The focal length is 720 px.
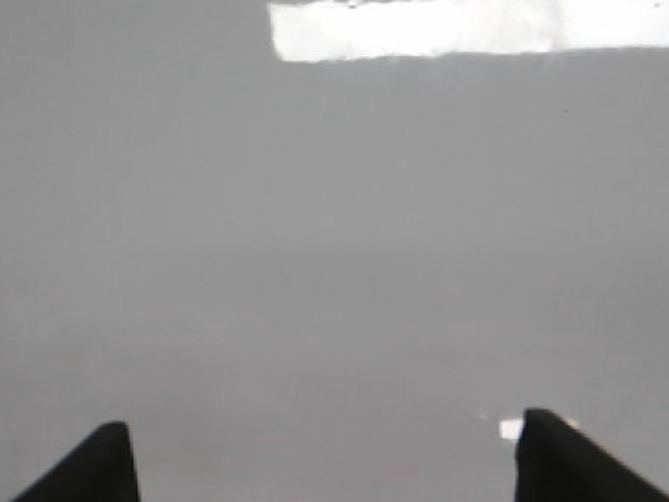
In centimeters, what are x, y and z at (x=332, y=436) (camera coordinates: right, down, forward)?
(-0.1, 7.8, 30.2)

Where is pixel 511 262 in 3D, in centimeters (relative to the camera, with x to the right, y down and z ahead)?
(7.4, 0.5, 30.5)

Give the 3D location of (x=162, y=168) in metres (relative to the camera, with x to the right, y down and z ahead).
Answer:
(-0.077, -0.037, 0.324)

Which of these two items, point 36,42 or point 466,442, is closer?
point 466,442

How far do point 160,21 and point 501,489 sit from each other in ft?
0.825

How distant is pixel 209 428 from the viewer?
0.308 meters

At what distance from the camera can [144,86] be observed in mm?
329

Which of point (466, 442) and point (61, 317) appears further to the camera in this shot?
point (61, 317)

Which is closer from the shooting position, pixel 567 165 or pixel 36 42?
pixel 567 165

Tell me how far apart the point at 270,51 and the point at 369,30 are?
0.045 meters

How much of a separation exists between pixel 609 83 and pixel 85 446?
27.7 centimetres

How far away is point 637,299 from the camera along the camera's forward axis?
298 millimetres

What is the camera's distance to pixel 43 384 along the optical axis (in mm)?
317

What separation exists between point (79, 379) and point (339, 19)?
0.195m

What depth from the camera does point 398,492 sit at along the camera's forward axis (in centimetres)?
29.7

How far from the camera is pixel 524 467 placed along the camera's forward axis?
111 millimetres

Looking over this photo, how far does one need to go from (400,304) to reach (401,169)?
0.058 m

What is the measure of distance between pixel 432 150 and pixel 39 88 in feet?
0.593

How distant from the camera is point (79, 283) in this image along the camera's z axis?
0.321 meters

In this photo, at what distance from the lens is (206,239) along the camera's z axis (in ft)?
1.043

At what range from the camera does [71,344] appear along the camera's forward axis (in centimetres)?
31.8
